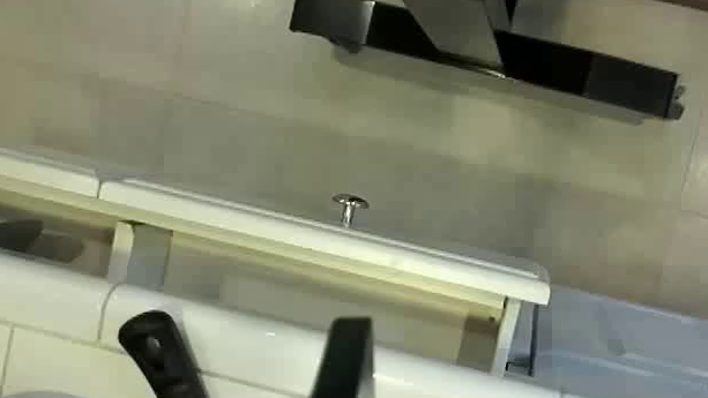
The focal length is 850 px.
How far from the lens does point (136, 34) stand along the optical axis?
1.686 meters

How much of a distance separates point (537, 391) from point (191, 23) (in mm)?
1285

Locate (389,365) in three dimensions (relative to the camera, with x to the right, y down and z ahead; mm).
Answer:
(24, 110, 553)

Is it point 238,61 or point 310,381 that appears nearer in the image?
point 310,381

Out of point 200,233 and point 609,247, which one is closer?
point 200,233

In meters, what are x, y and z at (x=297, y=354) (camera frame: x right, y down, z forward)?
(-0.037, 0.104, 0.564)

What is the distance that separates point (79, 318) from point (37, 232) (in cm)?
19.3

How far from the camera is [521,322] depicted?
2.257 ft

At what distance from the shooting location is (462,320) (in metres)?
0.688

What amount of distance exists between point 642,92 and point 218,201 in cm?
98.9

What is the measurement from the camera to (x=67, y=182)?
2.175 feet

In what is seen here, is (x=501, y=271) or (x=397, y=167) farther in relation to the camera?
(x=397, y=167)

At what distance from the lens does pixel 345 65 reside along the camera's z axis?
159.0 centimetres

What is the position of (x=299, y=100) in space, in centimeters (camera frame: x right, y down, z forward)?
(-9.8, -18.2, 161.4)

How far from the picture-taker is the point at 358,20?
1452 mm

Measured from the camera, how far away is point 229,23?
1.641 m

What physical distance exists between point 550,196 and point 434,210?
213 millimetres

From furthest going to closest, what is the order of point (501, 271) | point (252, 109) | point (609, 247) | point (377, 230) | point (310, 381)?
point (252, 109) → point (609, 247) → point (377, 230) → point (501, 271) → point (310, 381)

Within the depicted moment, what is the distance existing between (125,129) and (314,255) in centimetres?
112.7

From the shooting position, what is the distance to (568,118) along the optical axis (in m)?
1.503

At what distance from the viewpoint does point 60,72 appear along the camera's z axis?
1.726 meters

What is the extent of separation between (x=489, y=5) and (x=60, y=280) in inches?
24.68

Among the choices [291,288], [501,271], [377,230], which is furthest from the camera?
[291,288]
